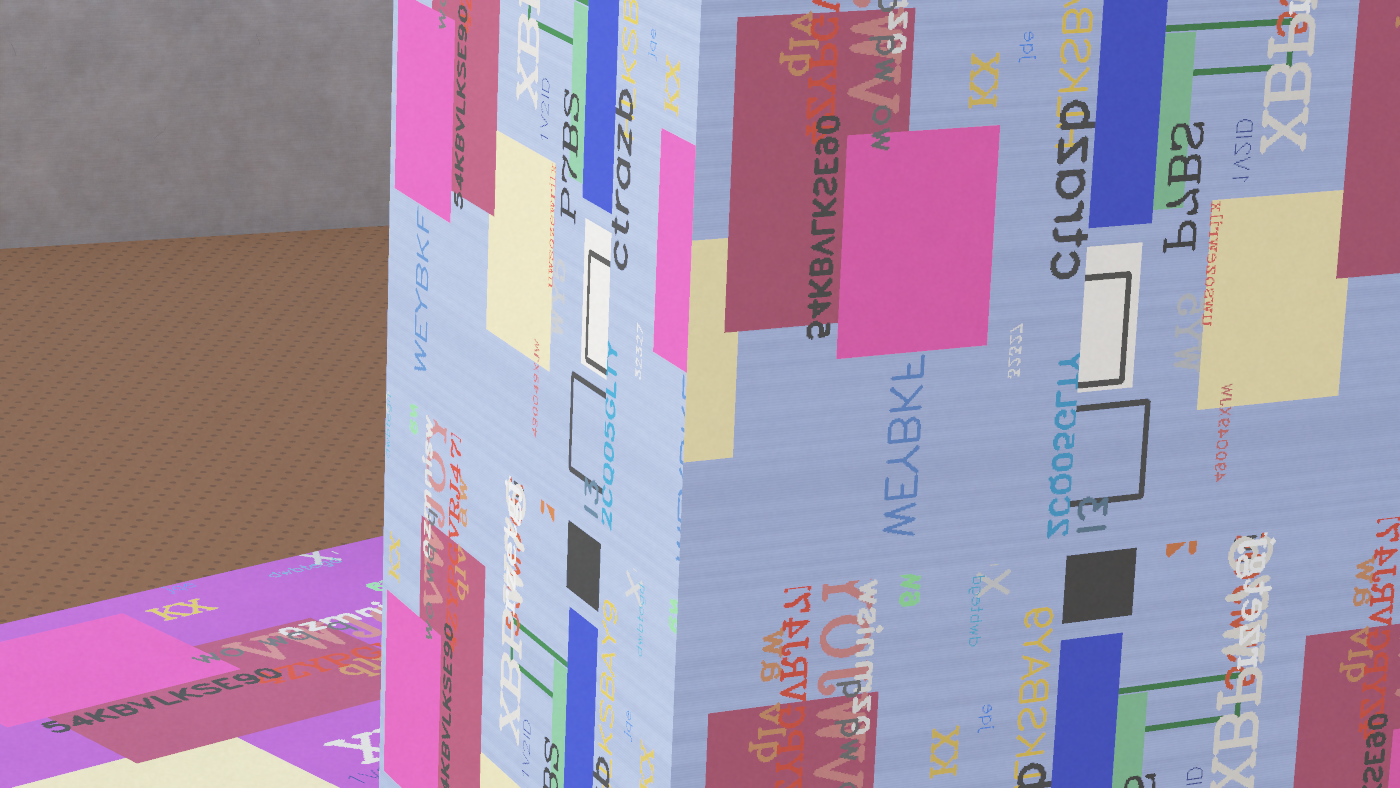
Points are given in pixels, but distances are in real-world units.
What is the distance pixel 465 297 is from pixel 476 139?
13 millimetres

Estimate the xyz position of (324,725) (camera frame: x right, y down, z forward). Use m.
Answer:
(-0.050, 0.044, 0.555)

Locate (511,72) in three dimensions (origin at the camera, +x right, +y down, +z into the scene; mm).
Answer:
(-15, -25, 324)

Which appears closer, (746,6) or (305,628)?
(746,6)

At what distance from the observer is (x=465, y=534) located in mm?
341

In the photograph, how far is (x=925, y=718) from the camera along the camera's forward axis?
0.316 meters

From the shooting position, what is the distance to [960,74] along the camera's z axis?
30.2cm

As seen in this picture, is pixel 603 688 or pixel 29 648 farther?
pixel 29 648

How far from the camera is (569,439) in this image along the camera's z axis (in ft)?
1.050

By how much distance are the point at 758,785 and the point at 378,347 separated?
288.5 cm

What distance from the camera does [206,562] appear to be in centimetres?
268.8

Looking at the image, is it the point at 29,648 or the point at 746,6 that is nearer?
the point at 746,6

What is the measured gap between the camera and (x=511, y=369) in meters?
0.329

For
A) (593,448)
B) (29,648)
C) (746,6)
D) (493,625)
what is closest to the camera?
(746,6)

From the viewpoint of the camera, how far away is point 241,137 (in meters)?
3.475

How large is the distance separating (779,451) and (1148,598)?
3.6 centimetres

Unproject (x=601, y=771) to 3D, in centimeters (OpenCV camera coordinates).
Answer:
(-0.7, 2.9, 32.0)

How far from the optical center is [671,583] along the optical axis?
30.5cm

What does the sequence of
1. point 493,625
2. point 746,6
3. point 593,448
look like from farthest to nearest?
point 493,625 → point 593,448 → point 746,6

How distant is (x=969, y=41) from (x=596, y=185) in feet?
0.099

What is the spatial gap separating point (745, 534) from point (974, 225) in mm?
28

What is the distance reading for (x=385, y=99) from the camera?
3514mm
